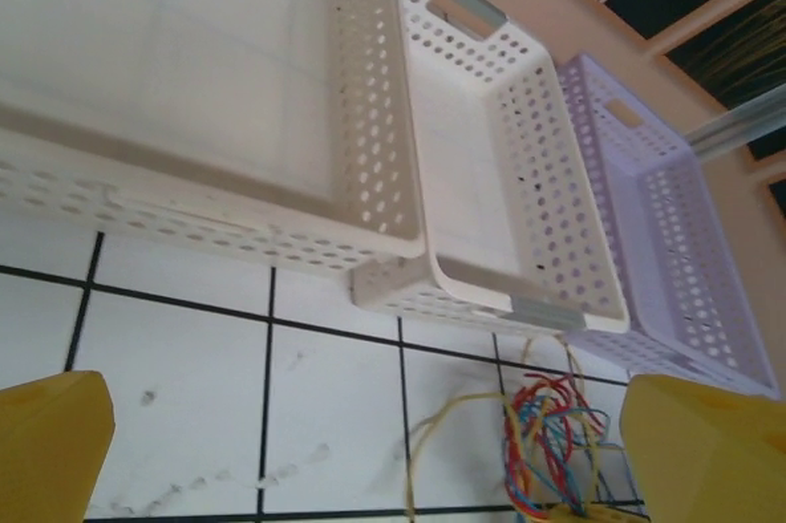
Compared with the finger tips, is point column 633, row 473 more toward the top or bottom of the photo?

Bottom.

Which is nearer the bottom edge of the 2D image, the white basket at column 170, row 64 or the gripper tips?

The gripper tips.

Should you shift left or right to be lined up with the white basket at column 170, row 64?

Left.

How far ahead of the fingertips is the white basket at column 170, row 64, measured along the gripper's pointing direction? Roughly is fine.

27 centimetres.

